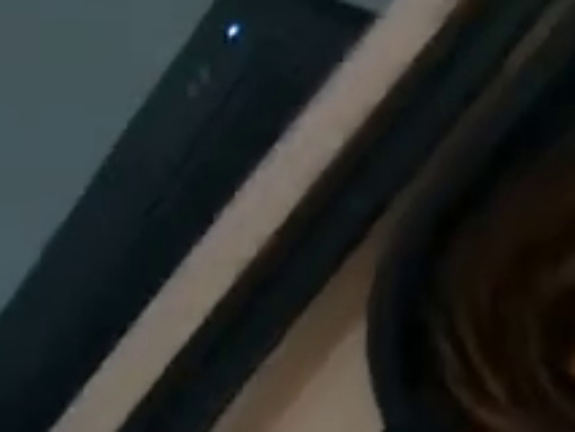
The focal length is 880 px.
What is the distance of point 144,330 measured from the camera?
0.287 m

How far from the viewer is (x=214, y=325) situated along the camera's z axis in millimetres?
283

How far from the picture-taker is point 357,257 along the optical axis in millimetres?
276

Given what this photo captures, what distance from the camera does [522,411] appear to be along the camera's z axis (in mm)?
249

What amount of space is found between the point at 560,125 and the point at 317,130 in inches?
2.95

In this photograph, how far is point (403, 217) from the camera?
26.7cm

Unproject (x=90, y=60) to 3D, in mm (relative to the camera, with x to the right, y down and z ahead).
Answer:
(-237, -193, 1235)

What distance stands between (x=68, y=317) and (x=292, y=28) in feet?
0.890

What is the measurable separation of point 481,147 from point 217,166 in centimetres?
42.3

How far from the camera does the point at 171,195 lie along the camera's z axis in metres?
0.693

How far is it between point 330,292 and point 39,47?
1060 mm

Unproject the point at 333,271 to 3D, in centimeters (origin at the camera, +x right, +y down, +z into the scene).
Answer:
(1.5, 1.7, 27.2)

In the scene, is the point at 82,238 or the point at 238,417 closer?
the point at 238,417

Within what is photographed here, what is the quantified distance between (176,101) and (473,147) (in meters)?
0.462

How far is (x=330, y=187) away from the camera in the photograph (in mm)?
272

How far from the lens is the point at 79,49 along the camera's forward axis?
124.3 centimetres

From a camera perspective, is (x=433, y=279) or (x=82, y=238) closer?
(x=433, y=279)

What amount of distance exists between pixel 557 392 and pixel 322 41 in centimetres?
44.1

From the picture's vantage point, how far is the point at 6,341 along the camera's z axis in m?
0.729

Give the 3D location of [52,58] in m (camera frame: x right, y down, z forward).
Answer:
(-0.285, -0.198, 1.254)
